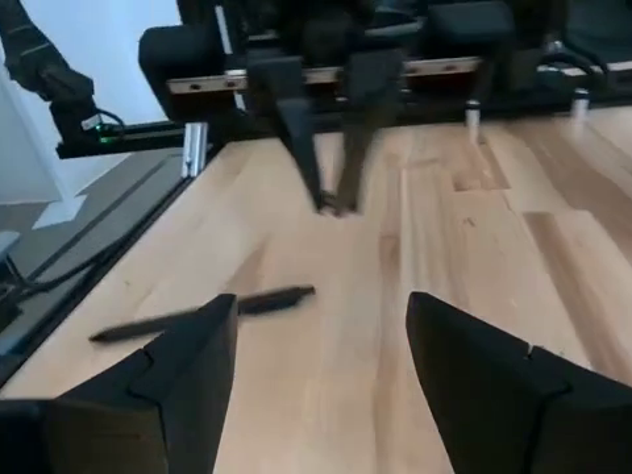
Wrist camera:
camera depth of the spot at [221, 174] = 0.476 metres
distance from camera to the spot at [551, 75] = 0.482 metres
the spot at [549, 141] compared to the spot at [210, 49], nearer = the spot at [210, 49]
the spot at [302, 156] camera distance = 0.204 metres
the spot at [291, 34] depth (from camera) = 0.202 metres
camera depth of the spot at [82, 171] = 2.682 metres
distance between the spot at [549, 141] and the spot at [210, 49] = 0.360 metres
